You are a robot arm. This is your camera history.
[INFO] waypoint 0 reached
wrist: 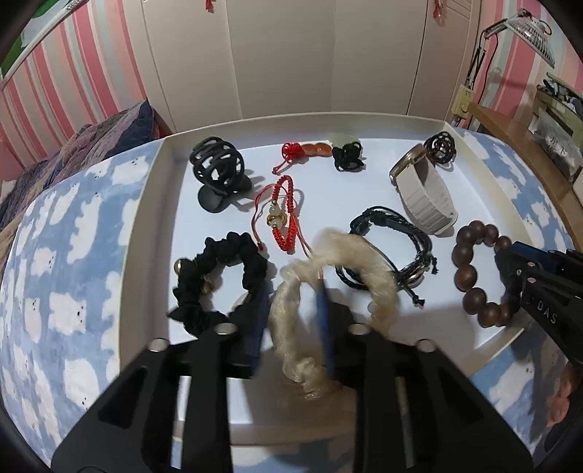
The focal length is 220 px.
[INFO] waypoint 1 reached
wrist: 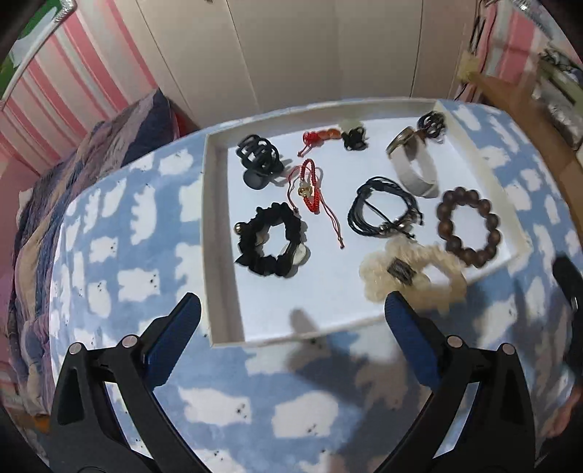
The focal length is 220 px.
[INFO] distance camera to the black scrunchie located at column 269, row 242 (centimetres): 21.8
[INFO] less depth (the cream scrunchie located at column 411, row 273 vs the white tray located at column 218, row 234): cream scrunchie
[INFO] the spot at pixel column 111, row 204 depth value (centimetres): 27.6
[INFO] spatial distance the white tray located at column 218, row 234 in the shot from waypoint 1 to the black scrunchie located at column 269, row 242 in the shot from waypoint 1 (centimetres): 5.4
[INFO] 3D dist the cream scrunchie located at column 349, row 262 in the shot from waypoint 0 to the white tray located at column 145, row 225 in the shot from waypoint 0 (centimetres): 14.3
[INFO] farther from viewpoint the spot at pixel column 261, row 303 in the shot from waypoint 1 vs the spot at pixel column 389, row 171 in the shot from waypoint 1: spot at pixel column 389, row 171 in the shot from waypoint 1
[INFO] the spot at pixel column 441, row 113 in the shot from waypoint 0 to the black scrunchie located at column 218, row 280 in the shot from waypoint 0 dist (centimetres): 135.9
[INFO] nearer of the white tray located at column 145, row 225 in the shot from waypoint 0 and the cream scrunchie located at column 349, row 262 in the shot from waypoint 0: cream scrunchie
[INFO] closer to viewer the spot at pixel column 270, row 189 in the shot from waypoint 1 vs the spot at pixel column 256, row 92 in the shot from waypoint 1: spot at pixel column 270, row 189 in the shot from waypoint 1
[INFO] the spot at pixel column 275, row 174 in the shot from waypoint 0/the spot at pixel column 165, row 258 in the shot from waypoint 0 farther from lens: spot at pixel column 275, row 174 in the shot from waypoint 0
